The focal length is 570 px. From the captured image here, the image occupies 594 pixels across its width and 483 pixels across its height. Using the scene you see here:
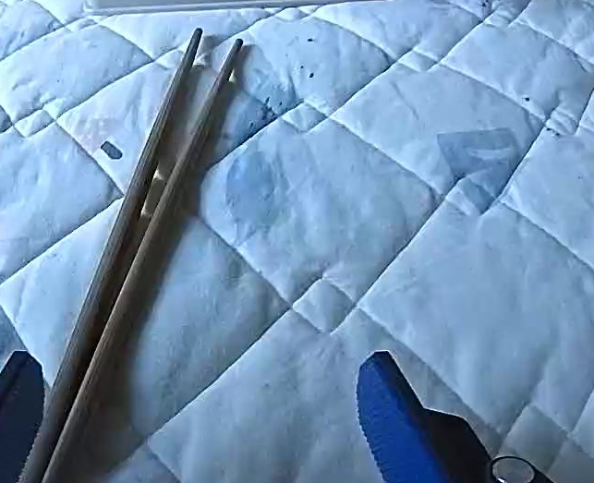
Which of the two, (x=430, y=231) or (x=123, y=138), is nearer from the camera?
(x=430, y=231)

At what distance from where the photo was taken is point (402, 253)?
0.639 feet

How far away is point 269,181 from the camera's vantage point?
215 mm

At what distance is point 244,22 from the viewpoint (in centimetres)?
29.7

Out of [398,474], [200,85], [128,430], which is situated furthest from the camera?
[200,85]

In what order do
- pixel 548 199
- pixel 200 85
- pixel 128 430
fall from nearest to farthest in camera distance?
pixel 128 430, pixel 548 199, pixel 200 85

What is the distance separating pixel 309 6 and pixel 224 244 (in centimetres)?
18.3

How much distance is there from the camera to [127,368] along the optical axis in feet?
0.532

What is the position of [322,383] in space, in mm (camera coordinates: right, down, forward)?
(8, 41, 162)

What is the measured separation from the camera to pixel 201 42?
0.929ft

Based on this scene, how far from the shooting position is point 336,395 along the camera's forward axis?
0.159m

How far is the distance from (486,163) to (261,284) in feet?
0.357

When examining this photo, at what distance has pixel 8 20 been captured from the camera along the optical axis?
309 millimetres

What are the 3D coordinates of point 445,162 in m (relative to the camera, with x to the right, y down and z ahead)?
(0.061, -0.031, 0.225)

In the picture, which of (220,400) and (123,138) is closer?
(220,400)

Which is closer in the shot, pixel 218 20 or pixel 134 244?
pixel 134 244

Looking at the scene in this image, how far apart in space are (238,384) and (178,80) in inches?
5.96

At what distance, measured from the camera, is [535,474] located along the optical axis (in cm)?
7.7

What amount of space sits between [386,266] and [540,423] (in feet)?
0.241

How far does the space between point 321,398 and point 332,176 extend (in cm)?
9.1

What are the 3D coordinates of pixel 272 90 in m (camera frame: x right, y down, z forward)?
(-0.010, -0.069, 0.255)

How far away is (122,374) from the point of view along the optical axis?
0.161 meters

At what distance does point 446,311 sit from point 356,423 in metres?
0.049
